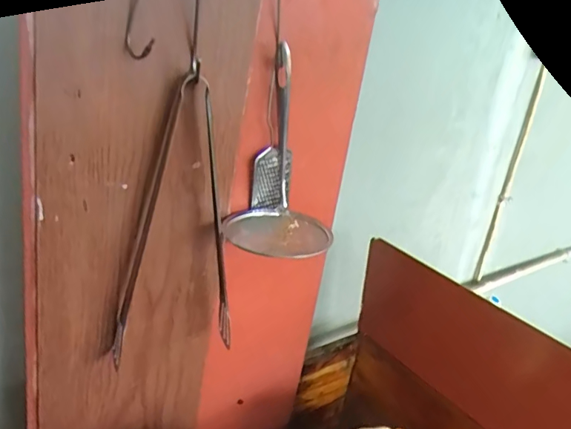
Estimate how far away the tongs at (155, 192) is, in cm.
50.3
